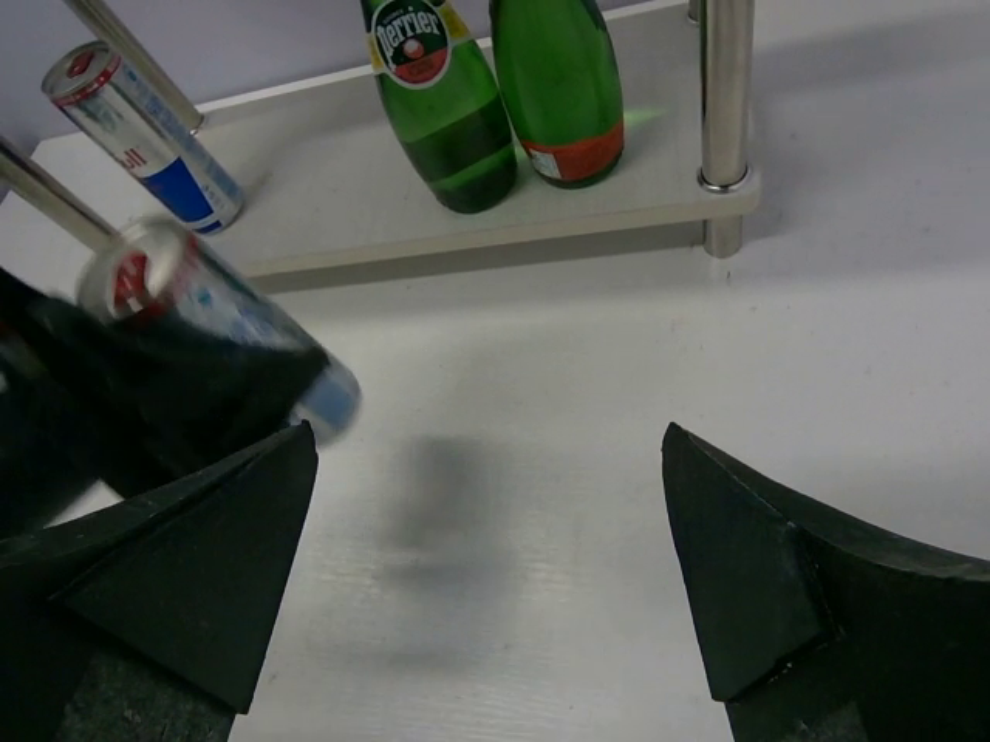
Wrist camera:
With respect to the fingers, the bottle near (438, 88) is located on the left.
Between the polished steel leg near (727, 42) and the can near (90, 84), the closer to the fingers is the polished steel leg.
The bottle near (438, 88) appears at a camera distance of 32.4 cm.
